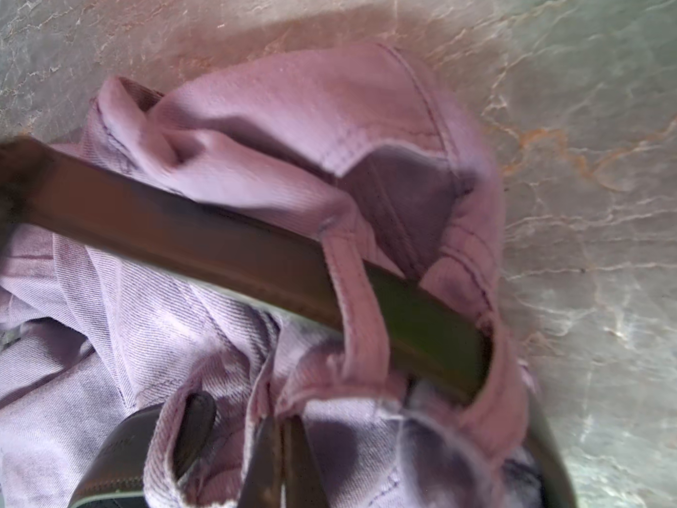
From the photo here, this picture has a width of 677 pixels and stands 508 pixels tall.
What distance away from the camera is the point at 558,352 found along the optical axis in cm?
16.2

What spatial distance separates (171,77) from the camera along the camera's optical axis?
21.3 cm

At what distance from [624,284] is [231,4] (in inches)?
9.59

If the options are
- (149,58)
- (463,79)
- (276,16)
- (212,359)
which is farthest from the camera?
(149,58)

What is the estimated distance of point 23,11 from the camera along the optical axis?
25.7cm

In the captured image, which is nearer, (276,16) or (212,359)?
(212,359)

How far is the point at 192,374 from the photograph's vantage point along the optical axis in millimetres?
140

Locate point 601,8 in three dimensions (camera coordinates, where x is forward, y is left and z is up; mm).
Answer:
(152, -103, 92)

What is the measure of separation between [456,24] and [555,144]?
68 millimetres

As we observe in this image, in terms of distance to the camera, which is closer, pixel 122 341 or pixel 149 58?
pixel 122 341

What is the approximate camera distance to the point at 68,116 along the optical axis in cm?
24.4

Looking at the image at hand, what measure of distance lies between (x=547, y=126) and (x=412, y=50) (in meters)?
0.069

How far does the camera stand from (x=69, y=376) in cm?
19.2

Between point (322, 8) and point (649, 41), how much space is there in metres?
0.141

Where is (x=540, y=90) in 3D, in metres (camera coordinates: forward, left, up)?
(0.159, -0.085, 0.066)

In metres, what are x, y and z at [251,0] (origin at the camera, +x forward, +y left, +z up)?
(0.193, 0.054, 0.144)

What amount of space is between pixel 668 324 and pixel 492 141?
9.4 centimetres

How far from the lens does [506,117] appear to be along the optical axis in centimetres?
16.2

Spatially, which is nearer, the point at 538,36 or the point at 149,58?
the point at 538,36

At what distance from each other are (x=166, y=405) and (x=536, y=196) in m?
0.177

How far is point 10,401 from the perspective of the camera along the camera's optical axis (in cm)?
19.5

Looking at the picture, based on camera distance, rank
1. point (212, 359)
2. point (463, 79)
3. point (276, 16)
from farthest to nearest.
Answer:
point (276, 16), point (463, 79), point (212, 359)

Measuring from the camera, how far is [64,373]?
0.195 meters
